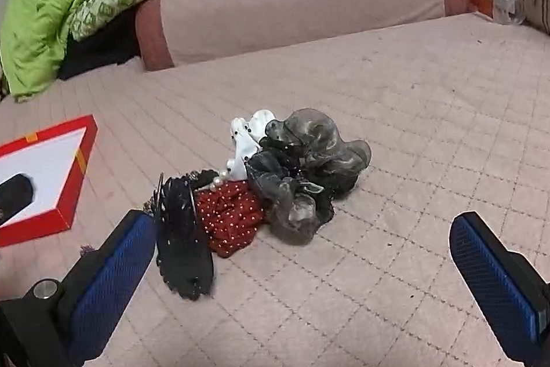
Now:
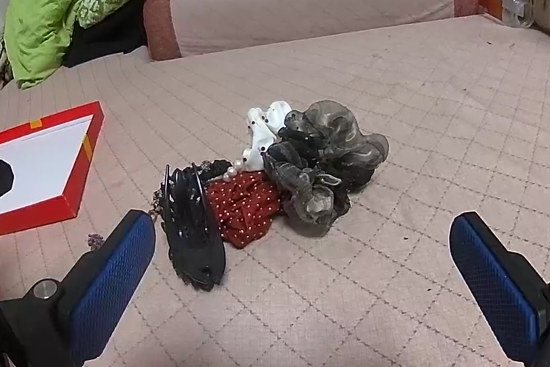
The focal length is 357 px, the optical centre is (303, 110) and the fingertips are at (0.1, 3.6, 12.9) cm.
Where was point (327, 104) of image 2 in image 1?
[308, 112]
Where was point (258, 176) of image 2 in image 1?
[243, 185]
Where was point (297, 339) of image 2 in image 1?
[280, 346]
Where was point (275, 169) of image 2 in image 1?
[256, 179]
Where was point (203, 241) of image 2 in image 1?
[191, 250]
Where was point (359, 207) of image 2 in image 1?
[344, 214]
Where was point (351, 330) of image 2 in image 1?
[333, 337]
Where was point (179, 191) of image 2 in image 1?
[171, 200]
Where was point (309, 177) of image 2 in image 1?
[289, 186]
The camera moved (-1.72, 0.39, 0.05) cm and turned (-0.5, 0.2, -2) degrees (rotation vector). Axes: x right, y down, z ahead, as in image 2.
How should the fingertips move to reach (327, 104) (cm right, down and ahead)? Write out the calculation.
In image 1: (308, 112)
Lens distortion: small
Without the rotation = (308, 112) rotated by (0.5, -0.2, 2) degrees = (307, 109)
Disparity in x = 307 − 327 = -20 px
Pixels from centre = 307 − 303 = 4 px
Depth = (focal length × move right − pixels from centre × move ahead) / disparity = (357 × (-1.72) − 4 × 0.05) / (-20) = (-614.04 − 0.2) / (-20) = -614.24 / (-20) = 30.7 cm
Right of the camera = (x − centre x) × depth / focal length = (327 − 303) × 30.7 / 357 = 2.1 cm
Down from the camera = (y − centre y) × depth / focal length = (104 − 110) × 30.7 / 357 = -0.5 cm
Offset = (right, down, depth) − fingertips = (2.1, -0.5, 30.7) − (0.1, 3.6, 12.9) = (2.0, -4.1, 17.8) cm
Would closing now pinch that exact spot? no
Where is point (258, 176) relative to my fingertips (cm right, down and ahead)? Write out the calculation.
In image 1: (243, 185)
Lens distortion: small
Without the rotation = (243, 185) rotated by (0.5, -0.2, 2) degrees = (239, 180)
Disparity in x = 239 − 258 = -19 px
Pixels from centre = 239 − 303 = -64 px
Depth = (focal length × move right − pixels from centre × move ahead) / disparity = (357 × (-1.72) − (-64) × 0.05) / (-19) = (-614.04 − (-3.2)) / (-19) = -610.84 / (-19) = 32.1 cm
Right of the camera ≈ -4.1 cm
Down from the camera ≈ 6.1 cm
Offset = (right, down, depth) − fingertips = (-4.1, 6.1, 32.1) − (0.1, 3.6, 12.9) = (-4.2, 2.5, 19.2) cm
Would closing now pinch that exact spot? no
